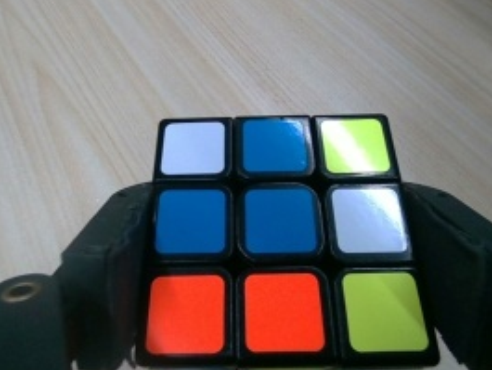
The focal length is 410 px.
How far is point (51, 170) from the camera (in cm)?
16.0
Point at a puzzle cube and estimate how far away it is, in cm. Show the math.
Pixel: (281, 238)
Edge pixels: (151, 250), (409, 242)
Size in pixels = sqrt((409 - 151)**2 + (250 - 242)**2) = 258 px
True size ~ 4.7 cm
Depth = focal length * true size / size in pixels = 410 * 4.7 / 258 = 7.5 cm
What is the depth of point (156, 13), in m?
0.201
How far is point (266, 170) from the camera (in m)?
0.080
